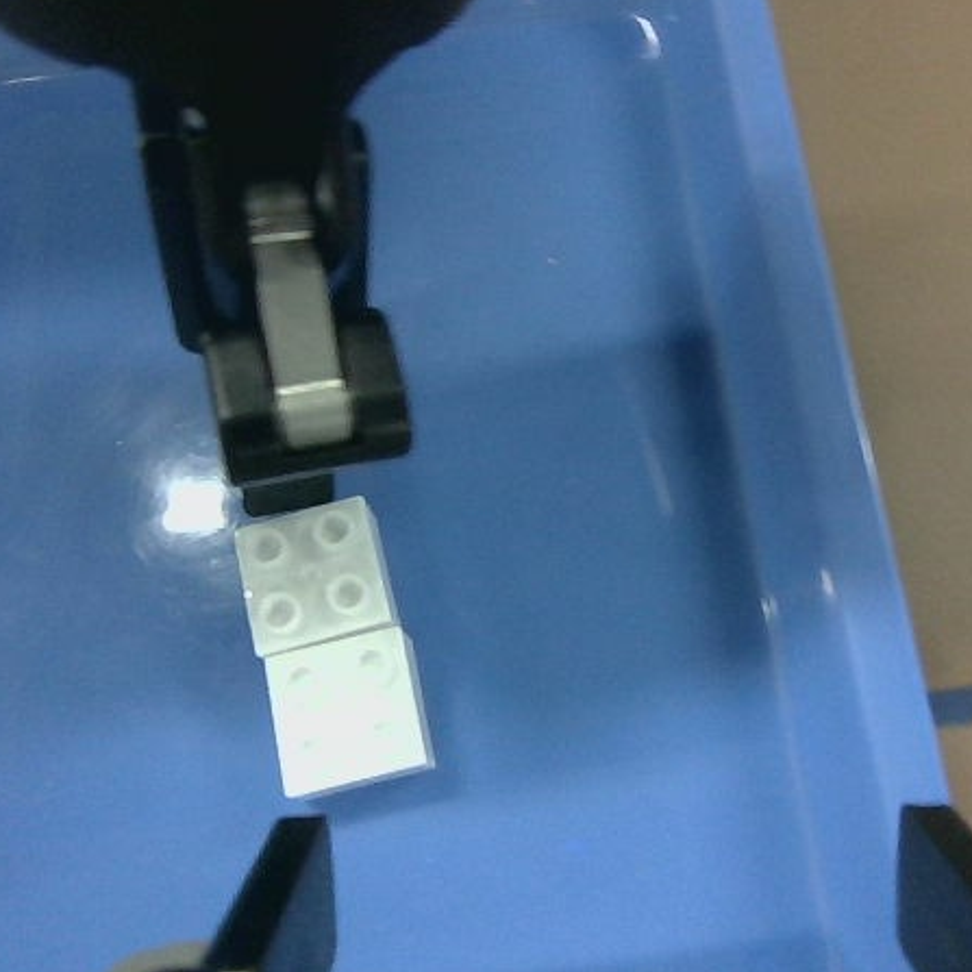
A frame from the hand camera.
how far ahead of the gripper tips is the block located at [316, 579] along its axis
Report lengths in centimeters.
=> 7.5
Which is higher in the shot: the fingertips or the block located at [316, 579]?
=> the block located at [316, 579]
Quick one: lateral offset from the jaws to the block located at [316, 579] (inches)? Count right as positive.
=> -2.4
